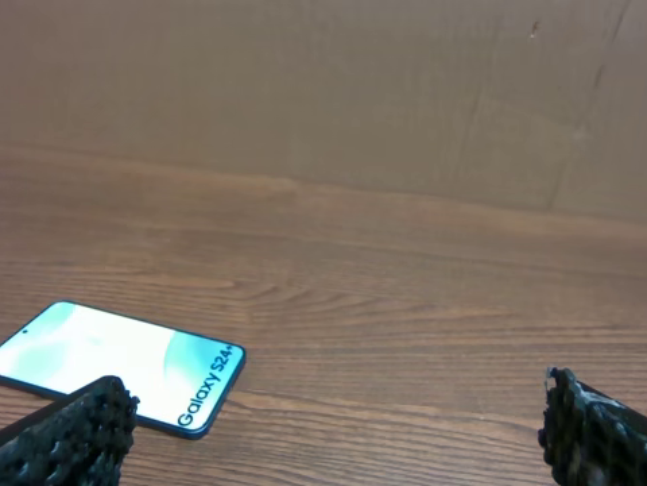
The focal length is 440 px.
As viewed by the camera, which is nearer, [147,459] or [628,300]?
[147,459]

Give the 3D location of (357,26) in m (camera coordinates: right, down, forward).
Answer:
(0.042, -0.259, 0.522)

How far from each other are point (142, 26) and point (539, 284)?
0.547m

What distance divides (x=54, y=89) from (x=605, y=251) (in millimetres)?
731

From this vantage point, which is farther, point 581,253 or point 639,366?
point 581,253

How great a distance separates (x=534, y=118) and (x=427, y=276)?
0.287m

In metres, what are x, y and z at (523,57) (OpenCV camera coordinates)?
(0.247, -0.229, 0.526)

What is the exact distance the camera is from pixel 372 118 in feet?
1.879

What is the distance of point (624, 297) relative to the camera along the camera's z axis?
0.442 m

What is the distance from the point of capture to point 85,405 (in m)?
0.082

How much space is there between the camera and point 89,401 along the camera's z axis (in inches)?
3.26

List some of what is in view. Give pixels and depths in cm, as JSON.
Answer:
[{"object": "brown cardboard wall", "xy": [314, 93], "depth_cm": 56.3}]

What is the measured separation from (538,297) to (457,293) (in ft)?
0.278

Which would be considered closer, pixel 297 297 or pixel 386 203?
pixel 297 297

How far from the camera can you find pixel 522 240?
527 millimetres

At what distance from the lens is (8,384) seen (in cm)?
28.5

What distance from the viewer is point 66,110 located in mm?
591

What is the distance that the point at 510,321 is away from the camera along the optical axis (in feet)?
1.275
